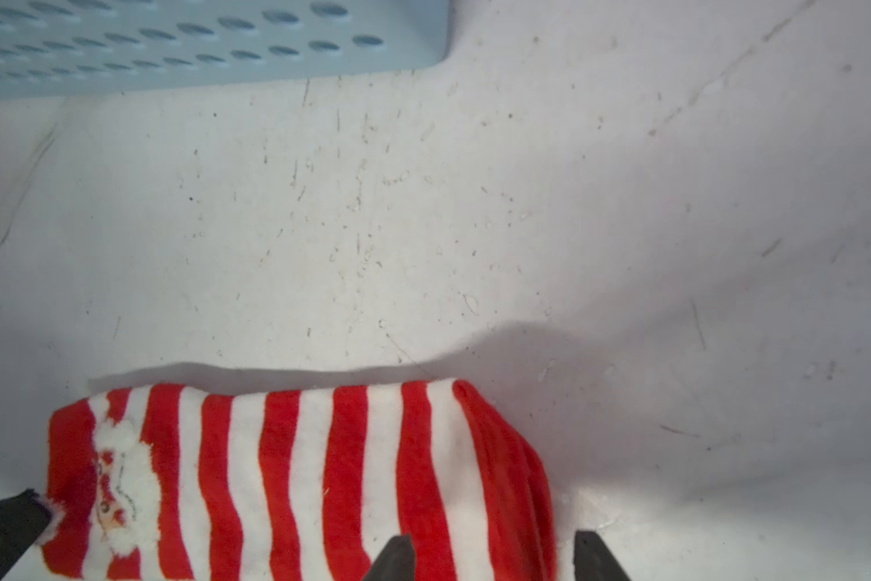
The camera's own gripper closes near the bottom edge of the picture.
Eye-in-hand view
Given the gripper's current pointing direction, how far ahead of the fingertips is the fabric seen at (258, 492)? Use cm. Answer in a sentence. The forward offset of the fabric seen at (258, 492) from the gripper's fingertips along the tool axis is 4.9 cm.
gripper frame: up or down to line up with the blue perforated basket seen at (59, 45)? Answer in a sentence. To aim directly at the blue perforated basket seen at (59, 45), the end effector must shift, in its own frame, up.
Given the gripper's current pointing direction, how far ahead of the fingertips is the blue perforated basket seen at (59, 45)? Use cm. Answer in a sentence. The forward offset of the blue perforated basket seen at (59, 45) from the gripper's fingertips along the tool axis is 8.5 cm.
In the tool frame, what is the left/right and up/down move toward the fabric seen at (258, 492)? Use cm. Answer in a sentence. The alignment correction needed for the fabric seen at (258, 492) in gripper coordinates is 9.4 cm left and 3.4 cm down.
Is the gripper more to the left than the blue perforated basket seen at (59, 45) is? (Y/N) N
